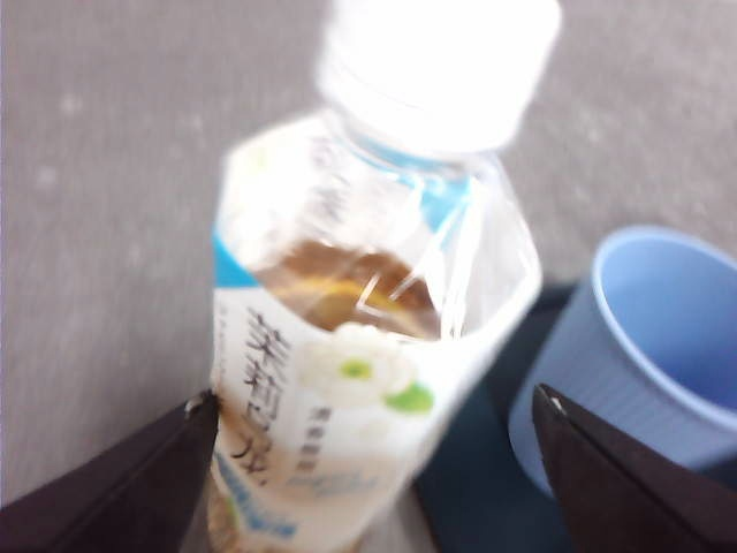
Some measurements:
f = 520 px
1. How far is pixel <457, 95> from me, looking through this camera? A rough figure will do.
About 9 centimeters.
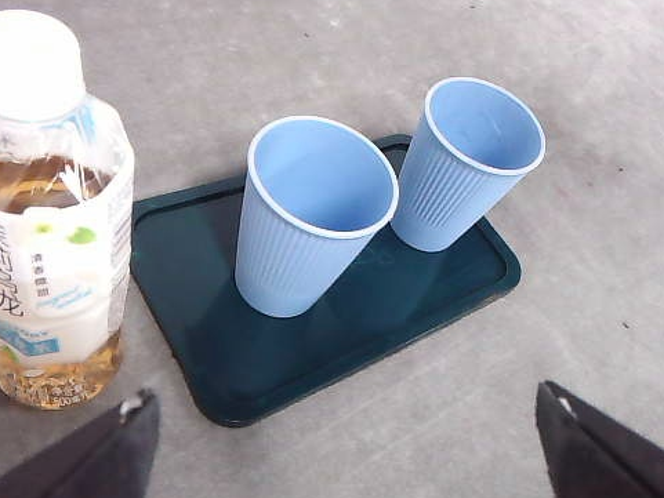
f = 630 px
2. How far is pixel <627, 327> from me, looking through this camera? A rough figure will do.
About 49 centimeters.
